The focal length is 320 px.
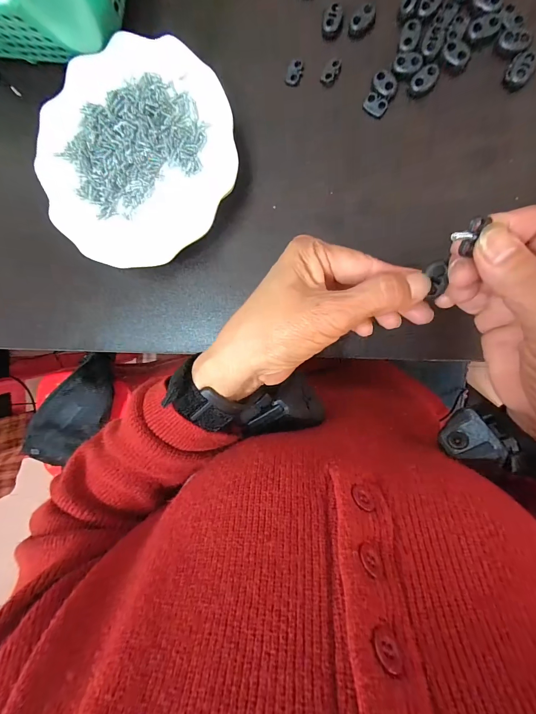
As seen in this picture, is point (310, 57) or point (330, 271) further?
point (310, 57)

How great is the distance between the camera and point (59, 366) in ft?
3.161

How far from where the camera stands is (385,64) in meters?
0.244

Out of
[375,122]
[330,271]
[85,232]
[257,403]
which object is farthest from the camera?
[85,232]

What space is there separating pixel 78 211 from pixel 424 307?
30.6cm

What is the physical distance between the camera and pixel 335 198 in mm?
264

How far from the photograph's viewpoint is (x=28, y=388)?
894 mm

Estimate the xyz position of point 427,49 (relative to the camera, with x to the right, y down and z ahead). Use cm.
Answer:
(11.8, -22.6, 23.3)

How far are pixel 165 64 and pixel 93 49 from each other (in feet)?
0.218

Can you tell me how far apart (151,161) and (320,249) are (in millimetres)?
202

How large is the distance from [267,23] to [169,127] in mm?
117

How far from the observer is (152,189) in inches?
11.38

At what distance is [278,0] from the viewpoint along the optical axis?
261 millimetres

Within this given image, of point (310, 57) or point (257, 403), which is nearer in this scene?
point (257, 403)

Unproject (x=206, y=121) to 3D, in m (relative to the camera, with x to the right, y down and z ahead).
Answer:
(-0.051, -0.196, 0.264)

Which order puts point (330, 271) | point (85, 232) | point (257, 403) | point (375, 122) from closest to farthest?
point (330, 271)
point (257, 403)
point (375, 122)
point (85, 232)

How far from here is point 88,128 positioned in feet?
0.920

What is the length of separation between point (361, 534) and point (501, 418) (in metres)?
0.125

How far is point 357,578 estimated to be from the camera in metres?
0.123

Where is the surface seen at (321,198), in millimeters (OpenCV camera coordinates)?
(45, -133, 267)

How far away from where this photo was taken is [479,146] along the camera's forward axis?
0.240 metres

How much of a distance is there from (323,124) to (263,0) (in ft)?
0.383

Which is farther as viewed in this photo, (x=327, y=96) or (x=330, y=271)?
(x=327, y=96)
